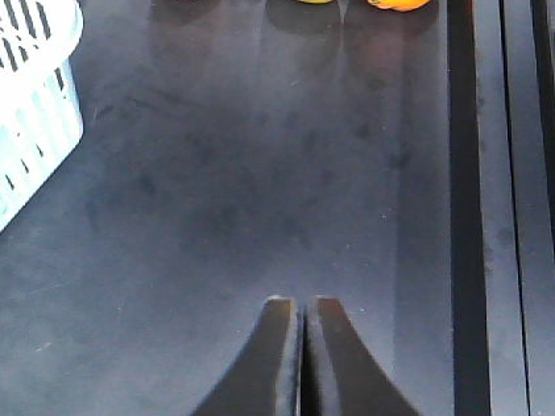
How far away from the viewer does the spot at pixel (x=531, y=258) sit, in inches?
18.3 inches.
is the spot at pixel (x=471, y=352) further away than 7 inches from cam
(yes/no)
Yes.
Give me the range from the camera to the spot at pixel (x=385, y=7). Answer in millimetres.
615 millimetres.
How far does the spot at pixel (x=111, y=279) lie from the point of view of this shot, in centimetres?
49.9 centimetres.
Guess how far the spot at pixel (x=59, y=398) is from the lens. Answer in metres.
0.459 metres.
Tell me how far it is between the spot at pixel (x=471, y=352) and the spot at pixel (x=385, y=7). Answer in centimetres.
33.3 centimetres.
